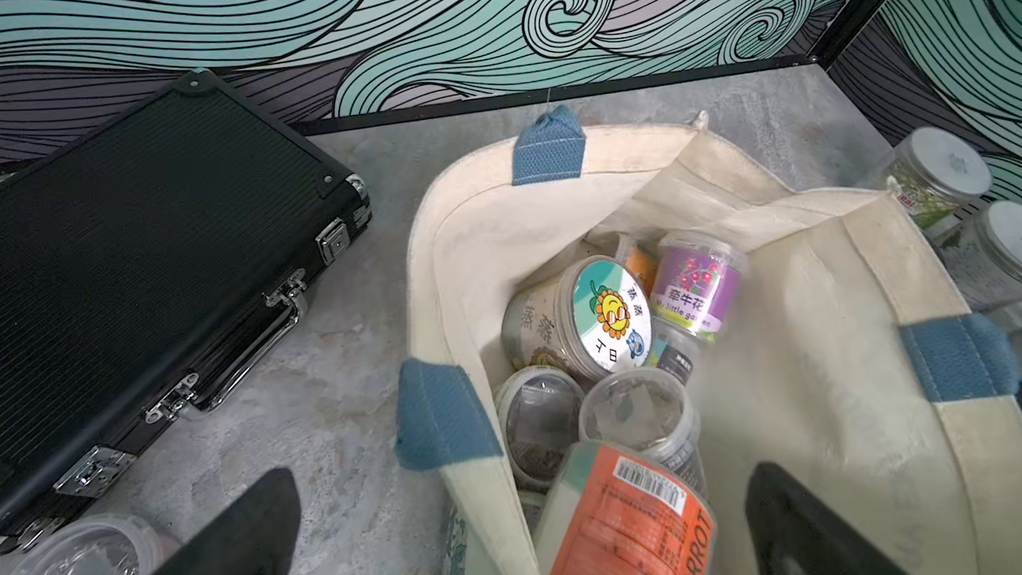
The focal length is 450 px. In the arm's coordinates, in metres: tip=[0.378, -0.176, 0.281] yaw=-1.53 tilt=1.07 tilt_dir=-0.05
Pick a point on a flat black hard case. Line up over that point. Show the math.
Flat black hard case: at (97, 268)
Where the gripper would land: (492, 504)
Error right in the image ≈ -0.265 m
Error up in the image ≈ 0.140 m
Image right, in the arm's axes = (cos(yaw), sin(yaw)) = (cos(-1.53), sin(-1.53)) = (0.041, -0.999)
Image up, in the arm's axes = (-sin(yaw), cos(yaw)) = (0.999, 0.041)
Move = error right · image right + error up · image up = -0.265 · (0.041, -0.999) + 0.140 · (0.999, 0.041) = (0.129, 0.270) m
New position = tip + move = (0.378, -0.176) + (0.129, 0.270) = (0.507, 0.094) m
Distance to move = √(0.129² + 0.270²) = 0.299 m
Lined up before the move (within 0.02 m)? 0.299 ≥ 0.02, so no
